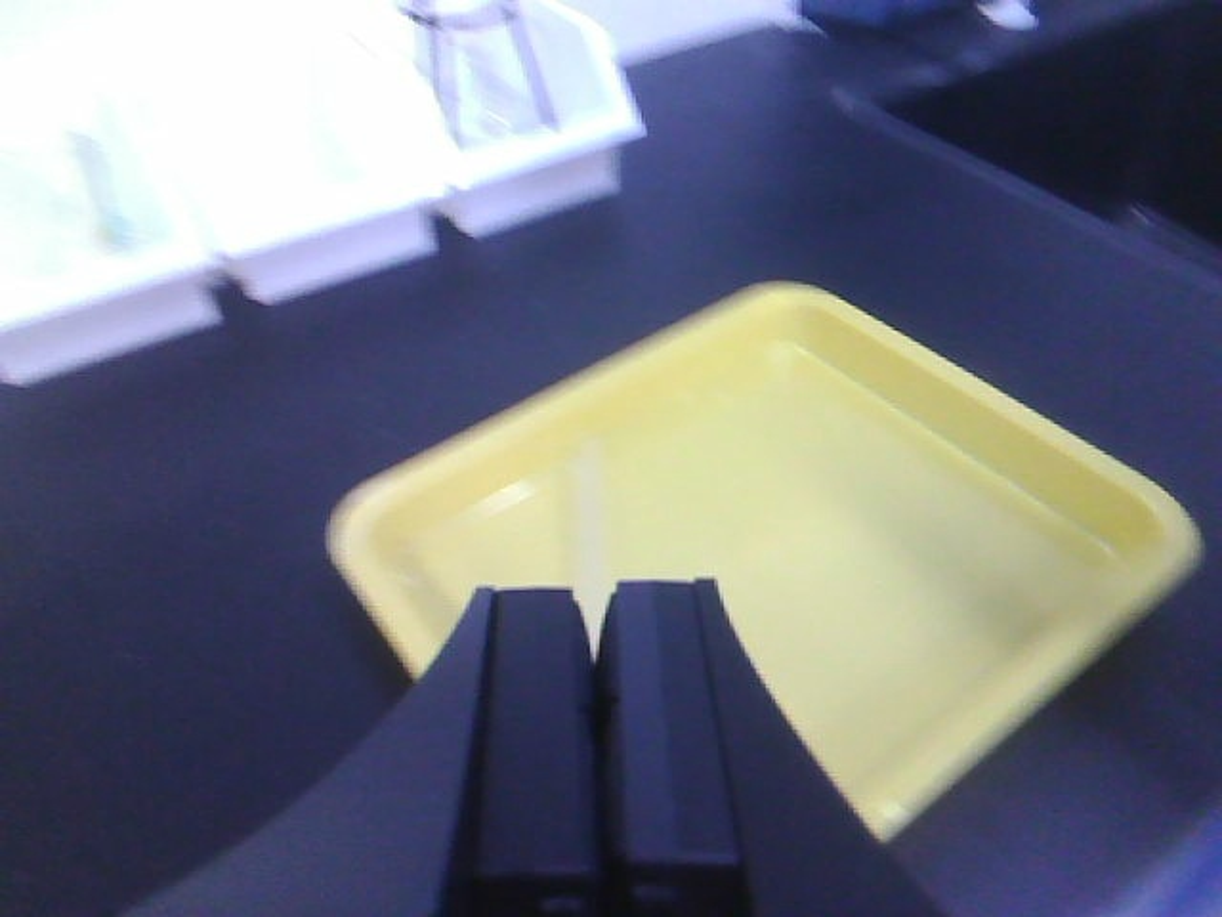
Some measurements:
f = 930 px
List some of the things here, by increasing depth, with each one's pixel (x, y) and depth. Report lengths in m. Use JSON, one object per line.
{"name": "yellow tray", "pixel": [911, 558], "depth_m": 0.442}
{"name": "white plastic bin", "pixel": [100, 255], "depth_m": 0.656}
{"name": "white plastic bin", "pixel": [510, 180], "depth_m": 0.669}
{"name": "white plastic bin", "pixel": [308, 148], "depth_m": 0.754}

